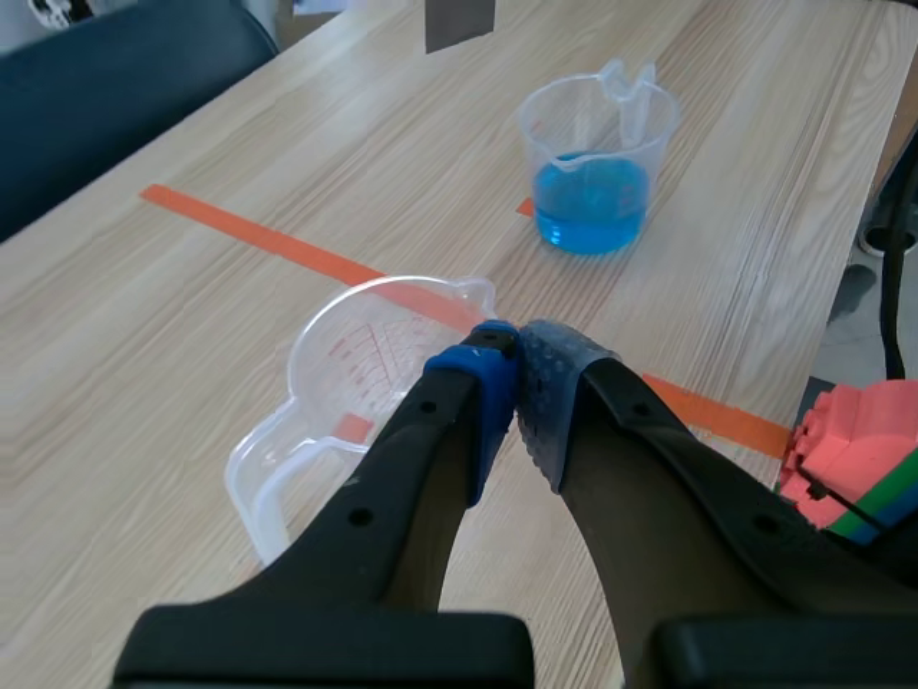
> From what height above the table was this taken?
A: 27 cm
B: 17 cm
A
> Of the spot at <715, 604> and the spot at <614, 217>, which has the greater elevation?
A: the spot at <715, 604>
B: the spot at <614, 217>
A
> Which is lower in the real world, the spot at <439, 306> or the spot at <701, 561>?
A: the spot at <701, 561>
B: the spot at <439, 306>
B
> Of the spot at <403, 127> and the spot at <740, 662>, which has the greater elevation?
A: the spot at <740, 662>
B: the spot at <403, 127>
A
